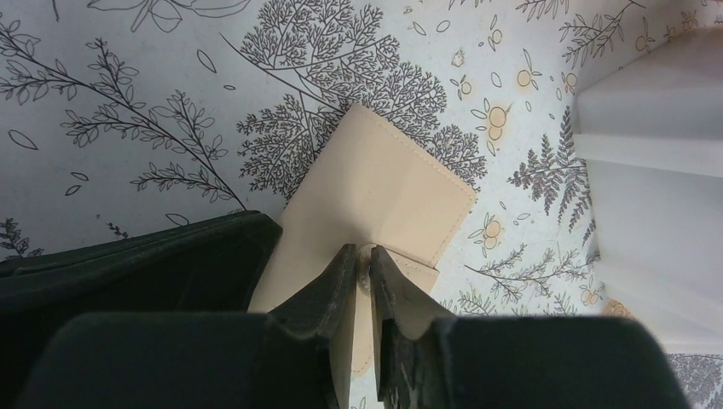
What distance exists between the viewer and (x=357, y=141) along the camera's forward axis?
0.486 feet

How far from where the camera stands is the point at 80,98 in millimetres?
119

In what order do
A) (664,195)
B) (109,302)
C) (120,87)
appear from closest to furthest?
(109,302)
(120,87)
(664,195)

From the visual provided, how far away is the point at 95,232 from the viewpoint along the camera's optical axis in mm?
130

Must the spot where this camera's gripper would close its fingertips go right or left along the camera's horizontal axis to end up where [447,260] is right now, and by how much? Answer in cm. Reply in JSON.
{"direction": "right", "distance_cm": 4.4}

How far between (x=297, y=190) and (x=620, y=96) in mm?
163

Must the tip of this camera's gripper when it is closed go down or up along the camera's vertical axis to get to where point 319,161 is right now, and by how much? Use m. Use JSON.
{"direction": "up", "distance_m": 0.037}

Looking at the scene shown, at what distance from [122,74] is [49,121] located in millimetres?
27

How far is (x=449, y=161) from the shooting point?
18.0 cm

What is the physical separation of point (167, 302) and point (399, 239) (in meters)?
0.092

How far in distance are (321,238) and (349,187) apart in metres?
0.024

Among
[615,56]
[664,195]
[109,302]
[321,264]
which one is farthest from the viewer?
[615,56]

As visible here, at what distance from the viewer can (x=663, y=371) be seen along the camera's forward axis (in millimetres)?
30

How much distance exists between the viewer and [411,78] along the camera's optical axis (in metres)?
0.162

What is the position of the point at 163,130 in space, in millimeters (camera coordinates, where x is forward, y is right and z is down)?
(130, -72, -28)

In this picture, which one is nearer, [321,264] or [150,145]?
[150,145]

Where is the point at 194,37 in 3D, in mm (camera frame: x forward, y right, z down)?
(127, -59, -59)

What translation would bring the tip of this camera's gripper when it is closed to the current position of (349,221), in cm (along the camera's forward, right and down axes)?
(0.2, -0.5, -1.3)

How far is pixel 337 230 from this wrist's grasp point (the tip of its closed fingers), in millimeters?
14

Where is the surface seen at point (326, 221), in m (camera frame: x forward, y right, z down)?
(0.149, -0.016, 0.005)

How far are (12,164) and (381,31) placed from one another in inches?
5.43

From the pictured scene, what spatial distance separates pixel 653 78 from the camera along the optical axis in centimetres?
17.6

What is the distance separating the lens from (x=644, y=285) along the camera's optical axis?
213mm

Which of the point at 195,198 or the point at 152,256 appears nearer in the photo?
the point at 152,256

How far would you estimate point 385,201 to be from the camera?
0.154 metres

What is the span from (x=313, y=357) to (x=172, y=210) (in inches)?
4.32
